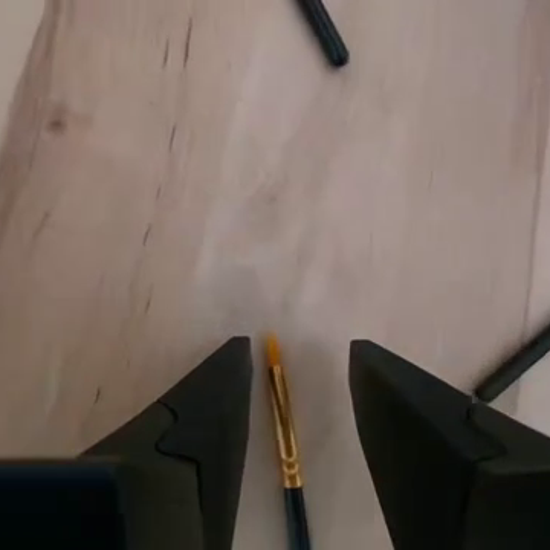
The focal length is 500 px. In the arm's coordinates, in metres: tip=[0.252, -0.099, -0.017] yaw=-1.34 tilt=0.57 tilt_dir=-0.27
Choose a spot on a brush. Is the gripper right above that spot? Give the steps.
Brush: pixel (283, 436)
Where the gripper would land: (301, 365)
Gap right in the picture ≈ -0.007 m
Gap up in the picture ≈ -0.014 m
Picture right, in the arm's axes = (cos(yaw), sin(yaw)) = (cos(-1.34), sin(-1.34)) = (0.229, -0.973)
Picture up, in the arm's axes = (-sin(yaw), cos(yaw)) = (0.973, 0.229)
Move = gap right · picture right + gap up · picture up = -0.007 · (0.229, -0.973) + (-0.014) · (0.973, 0.229) = (-0.015, 0.004) m
New position = tip + move = (0.252, -0.099) + (-0.015, 0.004) = (0.237, -0.095) m
Length of the move = √((-0.015)² + 0.004²) = 0.016 m
Lined up (within 0.02 m)? 0.016 < 0.02, so yes
